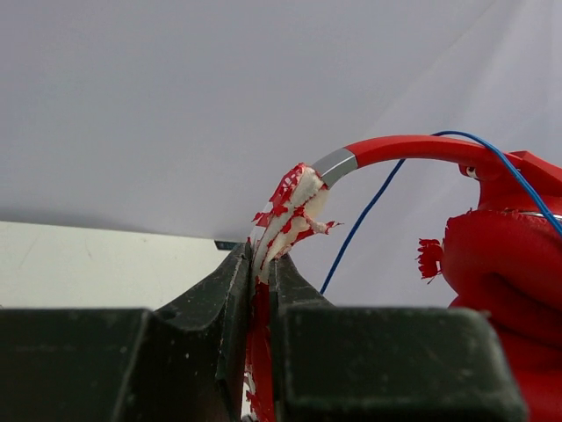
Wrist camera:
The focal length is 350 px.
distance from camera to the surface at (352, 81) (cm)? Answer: around 71.5 centimetres
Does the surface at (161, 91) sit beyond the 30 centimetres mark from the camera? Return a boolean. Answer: true
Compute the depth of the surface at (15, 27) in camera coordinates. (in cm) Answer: around 40.5 centimetres
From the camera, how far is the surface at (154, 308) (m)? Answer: around 0.684 metres
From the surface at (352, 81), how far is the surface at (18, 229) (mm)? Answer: around 700 millimetres
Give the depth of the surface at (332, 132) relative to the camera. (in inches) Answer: around 32.2 inches
